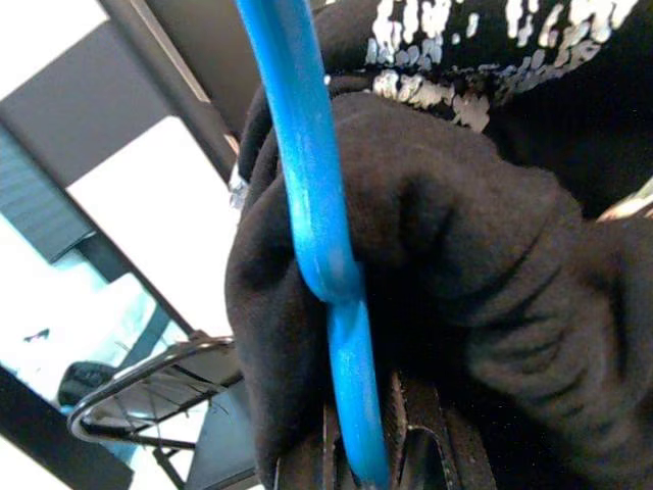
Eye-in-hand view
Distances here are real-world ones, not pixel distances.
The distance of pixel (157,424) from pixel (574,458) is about 90.7 cm.
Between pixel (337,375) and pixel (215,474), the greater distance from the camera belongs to pixel (215,474).
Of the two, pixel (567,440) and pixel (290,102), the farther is pixel (567,440).
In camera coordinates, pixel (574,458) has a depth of 9.0 cm.
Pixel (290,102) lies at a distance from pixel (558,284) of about 5.3 cm.
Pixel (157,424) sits 82.9 cm from the camera.
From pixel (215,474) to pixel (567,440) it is 94.0 cm.
